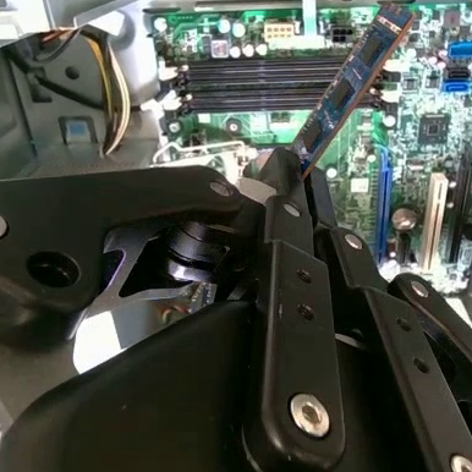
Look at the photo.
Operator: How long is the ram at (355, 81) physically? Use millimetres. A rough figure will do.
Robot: 54
